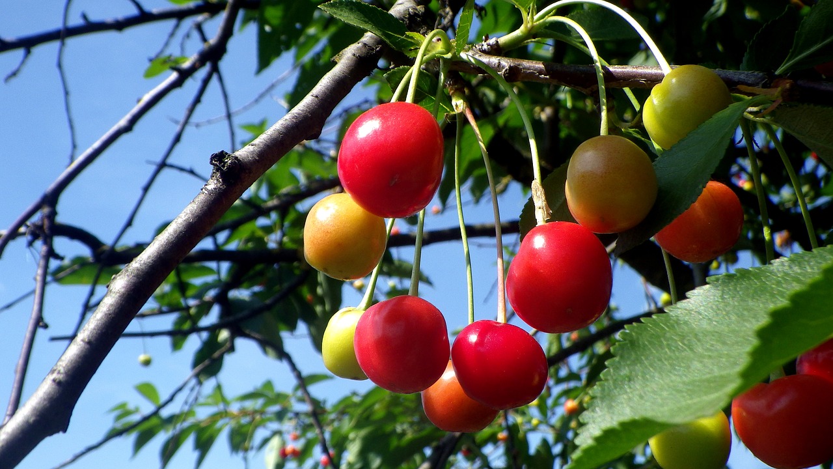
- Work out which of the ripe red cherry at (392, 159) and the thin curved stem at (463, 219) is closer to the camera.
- The ripe red cherry is closest.
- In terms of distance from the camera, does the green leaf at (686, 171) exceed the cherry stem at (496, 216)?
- no
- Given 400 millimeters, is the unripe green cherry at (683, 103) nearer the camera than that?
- yes
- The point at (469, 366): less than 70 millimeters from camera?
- no
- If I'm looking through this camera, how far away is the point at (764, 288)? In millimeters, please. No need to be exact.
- Somewhere near 123 millimeters.
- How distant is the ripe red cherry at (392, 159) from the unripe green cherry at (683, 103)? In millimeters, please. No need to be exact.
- approx 49 millimeters
